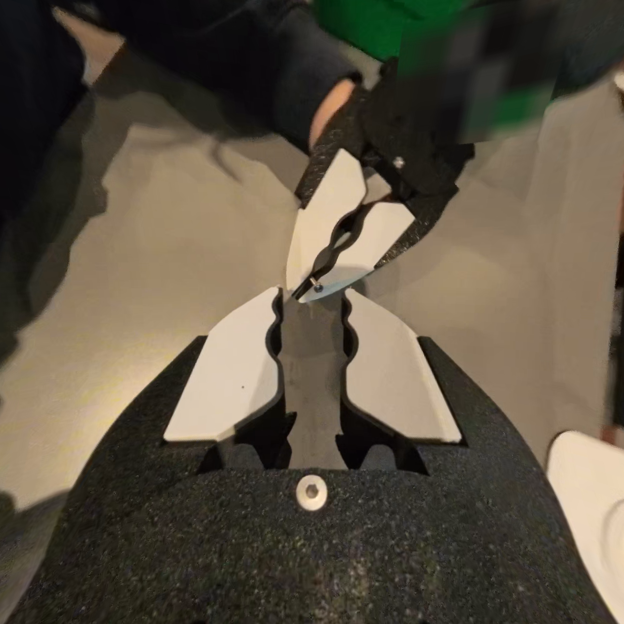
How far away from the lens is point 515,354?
272 mm

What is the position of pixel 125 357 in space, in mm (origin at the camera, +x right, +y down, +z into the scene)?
(-138, 34, 194)

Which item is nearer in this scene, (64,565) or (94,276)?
(64,565)

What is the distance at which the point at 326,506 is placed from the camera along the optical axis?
4.7cm

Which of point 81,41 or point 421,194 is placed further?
point 81,41

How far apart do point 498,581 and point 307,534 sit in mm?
29

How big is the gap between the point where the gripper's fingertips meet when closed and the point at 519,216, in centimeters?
30.6

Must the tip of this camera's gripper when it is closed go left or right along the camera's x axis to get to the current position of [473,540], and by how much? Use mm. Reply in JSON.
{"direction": "right", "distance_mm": 26}

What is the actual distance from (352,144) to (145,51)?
228 mm

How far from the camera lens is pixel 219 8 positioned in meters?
0.188

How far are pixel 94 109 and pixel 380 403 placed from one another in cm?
31.3

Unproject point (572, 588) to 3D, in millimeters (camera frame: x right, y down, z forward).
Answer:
(40, 43, 41)

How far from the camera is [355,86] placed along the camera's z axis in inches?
5.65

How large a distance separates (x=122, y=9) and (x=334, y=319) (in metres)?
0.294

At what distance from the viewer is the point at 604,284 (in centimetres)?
31.6

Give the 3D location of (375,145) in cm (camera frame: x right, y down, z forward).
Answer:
(3.6, -9.5, 14.9)

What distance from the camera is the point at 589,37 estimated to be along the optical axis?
76 millimetres

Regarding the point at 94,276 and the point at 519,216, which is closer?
the point at 94,276

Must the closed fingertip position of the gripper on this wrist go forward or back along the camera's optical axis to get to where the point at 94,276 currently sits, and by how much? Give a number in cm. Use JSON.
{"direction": "forward", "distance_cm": 5.5}

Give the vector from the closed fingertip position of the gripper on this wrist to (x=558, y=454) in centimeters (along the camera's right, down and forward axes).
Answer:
(24.5, 15.2, 11.7)

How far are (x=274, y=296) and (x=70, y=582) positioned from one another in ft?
0.300

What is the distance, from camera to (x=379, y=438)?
0.065 m

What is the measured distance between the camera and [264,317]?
10.2 cm

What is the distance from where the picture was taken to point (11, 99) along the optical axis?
0.513 feet

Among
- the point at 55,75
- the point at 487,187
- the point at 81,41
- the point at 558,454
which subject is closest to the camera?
the point at 55,75

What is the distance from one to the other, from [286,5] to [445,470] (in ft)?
0.949

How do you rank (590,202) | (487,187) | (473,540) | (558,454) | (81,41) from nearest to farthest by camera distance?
(473,540) → (81,41) → (558,454) → (487,187) → (590,202)
